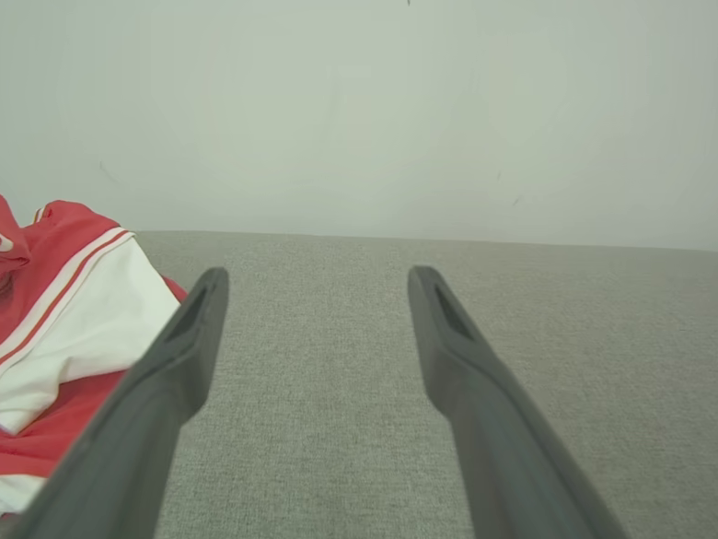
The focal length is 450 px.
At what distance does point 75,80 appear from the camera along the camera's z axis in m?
0.541

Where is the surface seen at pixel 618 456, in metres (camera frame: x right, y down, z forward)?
(0.141, 0.102, 0.250)

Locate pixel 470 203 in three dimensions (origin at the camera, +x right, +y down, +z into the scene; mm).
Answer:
(162, -96, 656)

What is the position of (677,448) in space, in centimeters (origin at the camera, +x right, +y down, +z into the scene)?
(17.9, 10.1, 25.9)

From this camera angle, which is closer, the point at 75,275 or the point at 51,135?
the point at 75,275

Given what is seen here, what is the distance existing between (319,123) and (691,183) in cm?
53.8

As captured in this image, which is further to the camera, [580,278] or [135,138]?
[135,138]

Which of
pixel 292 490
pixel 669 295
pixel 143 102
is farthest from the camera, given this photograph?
pixel 143 102

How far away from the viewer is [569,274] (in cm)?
43.8

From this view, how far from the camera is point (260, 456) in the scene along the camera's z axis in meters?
0.231

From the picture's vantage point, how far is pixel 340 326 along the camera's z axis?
1.072ft

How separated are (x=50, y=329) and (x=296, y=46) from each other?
1.490 ft

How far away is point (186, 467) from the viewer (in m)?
0.223

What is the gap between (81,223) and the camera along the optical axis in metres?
0.294

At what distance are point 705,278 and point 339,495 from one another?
1.430 ft

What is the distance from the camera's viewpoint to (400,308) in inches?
13.95

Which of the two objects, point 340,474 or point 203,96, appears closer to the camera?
point 340,474

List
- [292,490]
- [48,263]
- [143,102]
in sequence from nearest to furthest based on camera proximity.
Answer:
[292,490]
[48,263]
[143,102]

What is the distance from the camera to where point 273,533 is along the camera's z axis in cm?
20.0

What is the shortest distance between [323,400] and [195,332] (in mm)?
195

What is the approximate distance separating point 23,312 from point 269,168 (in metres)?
0.413

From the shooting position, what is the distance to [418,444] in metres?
0.244

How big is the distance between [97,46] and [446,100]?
1.502ft
